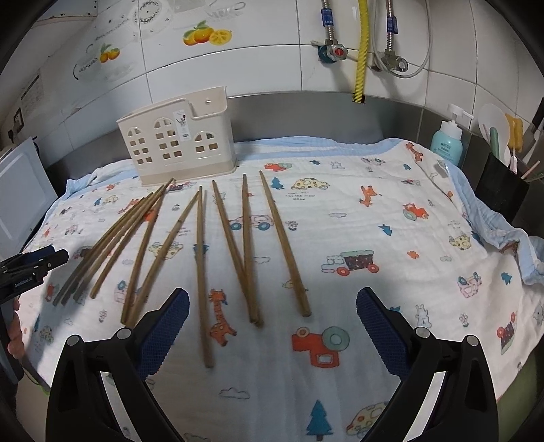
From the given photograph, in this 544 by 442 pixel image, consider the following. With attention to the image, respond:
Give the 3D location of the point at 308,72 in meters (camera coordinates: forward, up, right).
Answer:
(0.334, 0.326, 0.075)

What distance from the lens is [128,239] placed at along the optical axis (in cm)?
24.1

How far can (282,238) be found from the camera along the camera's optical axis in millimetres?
220

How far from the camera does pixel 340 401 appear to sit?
105 millimetres

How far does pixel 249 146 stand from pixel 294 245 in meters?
0.273

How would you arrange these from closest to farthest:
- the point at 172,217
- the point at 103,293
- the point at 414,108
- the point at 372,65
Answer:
1. the point at 103,293
2. the point at 172,217
3. the point at 372,65
4. the point at 414,108

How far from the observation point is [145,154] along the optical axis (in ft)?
0.975

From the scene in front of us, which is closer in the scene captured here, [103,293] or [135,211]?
[103,293]

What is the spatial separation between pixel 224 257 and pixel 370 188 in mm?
224

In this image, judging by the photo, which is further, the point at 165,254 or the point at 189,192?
the point at 189,192

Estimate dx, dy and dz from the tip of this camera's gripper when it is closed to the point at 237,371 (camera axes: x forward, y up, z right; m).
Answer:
(0.001, -0.068, -0.027)

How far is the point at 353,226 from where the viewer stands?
228mm

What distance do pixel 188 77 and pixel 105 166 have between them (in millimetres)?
301

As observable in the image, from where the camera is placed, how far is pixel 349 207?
252 millimetres

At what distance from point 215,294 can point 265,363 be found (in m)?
0.077

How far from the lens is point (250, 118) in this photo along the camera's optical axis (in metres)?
0.384

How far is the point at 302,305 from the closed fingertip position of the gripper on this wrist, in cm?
5.1

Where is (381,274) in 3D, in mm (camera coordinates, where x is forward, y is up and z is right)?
(180, -42, 106)

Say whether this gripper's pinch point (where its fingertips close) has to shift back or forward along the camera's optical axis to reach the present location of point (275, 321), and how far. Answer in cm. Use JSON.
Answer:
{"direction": "forward", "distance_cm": 3.0}

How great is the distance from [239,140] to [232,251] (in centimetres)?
29.6

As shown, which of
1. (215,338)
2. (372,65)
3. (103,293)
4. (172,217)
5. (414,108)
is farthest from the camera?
(414,108)

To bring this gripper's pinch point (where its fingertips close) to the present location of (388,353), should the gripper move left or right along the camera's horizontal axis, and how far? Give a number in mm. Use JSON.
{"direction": "right", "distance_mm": 48}

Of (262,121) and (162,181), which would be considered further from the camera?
(262,121)

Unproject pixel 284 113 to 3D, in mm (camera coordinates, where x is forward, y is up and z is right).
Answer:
(379, 241, 26)

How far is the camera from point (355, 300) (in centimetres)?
16.5

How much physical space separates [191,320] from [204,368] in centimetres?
4.5

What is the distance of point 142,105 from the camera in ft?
1.148
